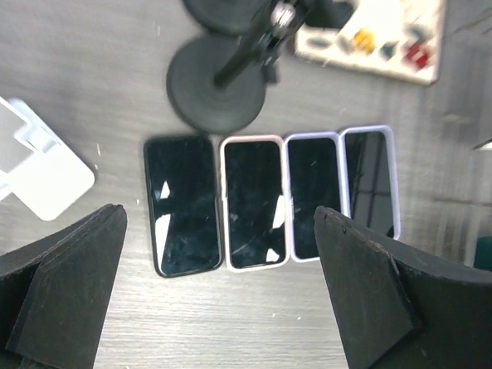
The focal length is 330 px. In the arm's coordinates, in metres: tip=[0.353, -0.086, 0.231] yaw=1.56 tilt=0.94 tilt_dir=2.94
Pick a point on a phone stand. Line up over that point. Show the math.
Phone stand: pixel (220, 76)
Going straight down, the gripper lands at: (171, 196)
Offset right in the picture ≈ 0.043 m
Offset up in the picture ≈ 0.121 m
Picture right, in the arm's axes = (cos(yaw), sin(yaw)) = (cos(1.56), sin(1.56)) = (0.011, 1.000)
Picture up, in the arm's axes = (-sin(yaw), cos(yaw)) = (-1.000, 0.011)
Move = offset right × picture right + offset up × picture up = 0.043 × (0.011, 1.000) + 0.121 × (-1.000, 0.011) = (-0.121, 0.044) m
Goal = tip + move = (0.353, -0.086) + (-0.121, 0.044) = (0.232, -0.042) m
Distance to move = √((-0.121)² + 0.044²) = 0.129 m
Lined up already (within 0.02 m)? 0.129 ≥ 0.02, so no
